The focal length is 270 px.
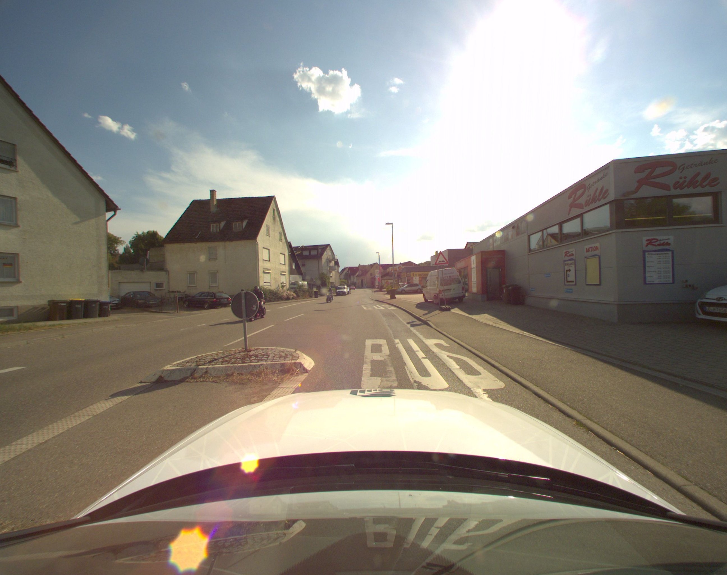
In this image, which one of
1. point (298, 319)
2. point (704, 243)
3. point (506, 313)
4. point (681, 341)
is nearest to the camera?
point (681, 341)

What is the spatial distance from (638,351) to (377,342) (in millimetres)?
5500

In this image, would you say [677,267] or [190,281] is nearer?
[677,267]

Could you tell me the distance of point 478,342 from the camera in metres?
6.95

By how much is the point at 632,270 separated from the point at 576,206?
2.93 metres

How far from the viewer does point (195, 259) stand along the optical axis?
1145 inches

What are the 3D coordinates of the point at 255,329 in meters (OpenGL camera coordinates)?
(-4.27, -1.63, -10.23)

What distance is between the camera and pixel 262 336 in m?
8.79

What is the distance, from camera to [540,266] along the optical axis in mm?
12586

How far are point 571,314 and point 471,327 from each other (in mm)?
3693

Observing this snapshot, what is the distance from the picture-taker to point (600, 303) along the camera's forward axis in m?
8.61

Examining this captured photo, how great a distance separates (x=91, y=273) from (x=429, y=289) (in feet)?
70.1

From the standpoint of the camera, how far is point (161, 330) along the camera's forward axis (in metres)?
10.3

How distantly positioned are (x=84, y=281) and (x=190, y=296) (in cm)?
1388

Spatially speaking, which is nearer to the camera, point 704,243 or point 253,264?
point 704,243

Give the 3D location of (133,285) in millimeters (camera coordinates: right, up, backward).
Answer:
(-23513, 51, -27249)

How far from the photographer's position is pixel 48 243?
46.6 ft

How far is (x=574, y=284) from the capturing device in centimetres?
1002

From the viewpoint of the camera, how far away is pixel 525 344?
6513 millimetres

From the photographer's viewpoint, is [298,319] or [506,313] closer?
[506,313]

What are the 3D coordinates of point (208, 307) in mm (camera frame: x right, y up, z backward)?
(-13461, -1762, -22882)

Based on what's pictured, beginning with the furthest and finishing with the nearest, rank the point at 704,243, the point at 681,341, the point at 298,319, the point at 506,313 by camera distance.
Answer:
the point at 298,319 > the point at 506,313 > the point at 704,243 > the point at 681,341

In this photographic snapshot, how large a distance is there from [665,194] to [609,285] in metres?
2.84
